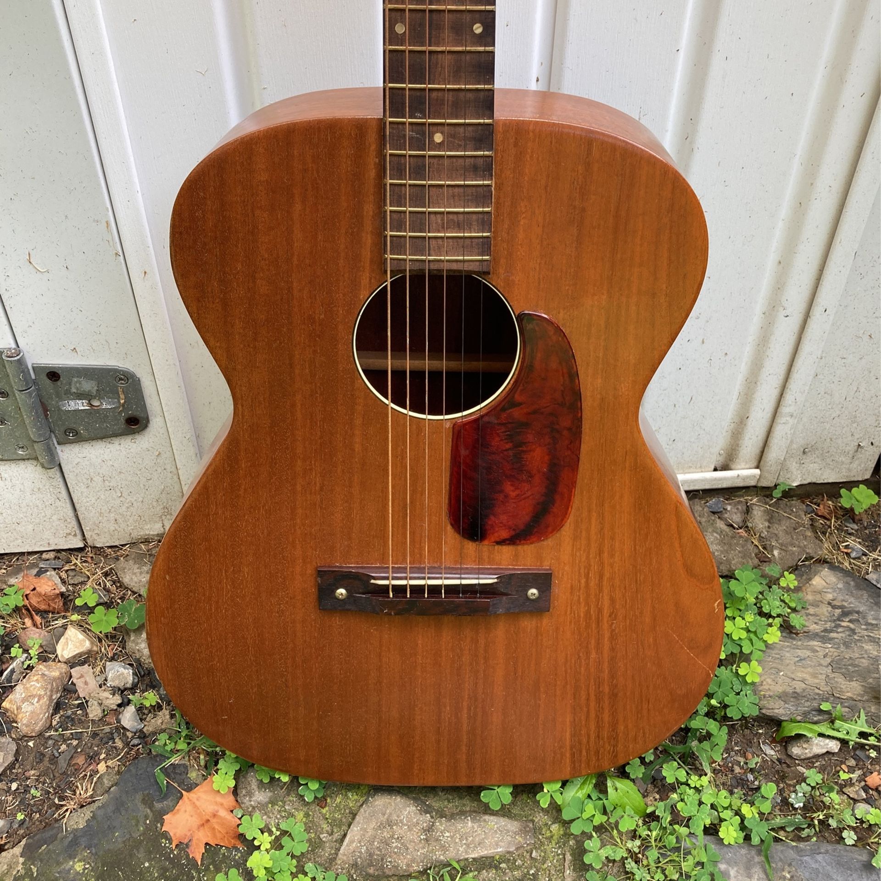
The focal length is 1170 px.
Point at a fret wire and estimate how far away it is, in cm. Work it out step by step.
Location: (443, 8)
Opposite edges: (386, 5), (494, 10)
Span in pixels = sqrt((494 - 386)^2 + (10 - 5)^2) = 108 px
True span: about 5.7 cm
Distance = focal length * true span / span in pixels = 1170 * 5.7 / 108 = 61.8 cm
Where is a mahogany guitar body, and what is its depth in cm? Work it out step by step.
Location: (337, 464)
Opposite edges: (374, 89), (432, 782)
Span in pixels = sqrt((432 - 374)^2 + (782 - 89)^2) = 695 px
True span: about 41.6 cm
Distance = focal length * true span / span in pixels = 1170 * 41.6 / 695 = 70.0 cm
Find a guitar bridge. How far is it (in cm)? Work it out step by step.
Location: (432, 590)
Opposite edges: (318, 588), (549, 590)
Span in pixels = sqrt((549 - 318)^2 + (590 - 588)^2) = 231 px
True span: about 14.0 cm
Distance = focal length * true span / span in pixels = 1170 * 14.0 / 231 = 70.9 cm
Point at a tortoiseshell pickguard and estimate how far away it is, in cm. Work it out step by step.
Location: (521, 446)
Opposite edges: (492, 543), (557, 324)
Span in pixels = sqrt((557 - 492)^2 + (543 - 324)^2) = 228 px
True span: about 13.3 cm
Distance = focal length * true span / span in pixels = 1170 * 13.3 / 228 = 68.2 cm
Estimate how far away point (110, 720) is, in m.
0.853
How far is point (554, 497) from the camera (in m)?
0.696
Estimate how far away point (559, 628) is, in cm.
72.3
